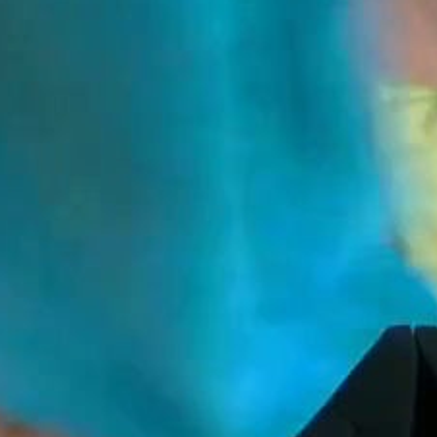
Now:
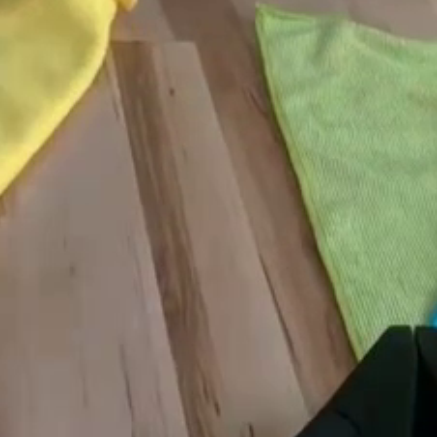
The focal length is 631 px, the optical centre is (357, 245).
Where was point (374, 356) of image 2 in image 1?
on the gripper
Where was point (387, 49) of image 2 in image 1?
out of view
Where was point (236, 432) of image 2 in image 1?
out of view
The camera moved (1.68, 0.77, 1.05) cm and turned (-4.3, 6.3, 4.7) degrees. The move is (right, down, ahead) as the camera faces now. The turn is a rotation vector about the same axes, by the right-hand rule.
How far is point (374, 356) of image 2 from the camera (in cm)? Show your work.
In image 1: it moves with the camera, so can't triangulate
Depth ≈ 9.2 cm
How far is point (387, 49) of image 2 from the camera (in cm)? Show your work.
In image 1: out of view, so can't triangulate
Depth ≈ 39.8 cm
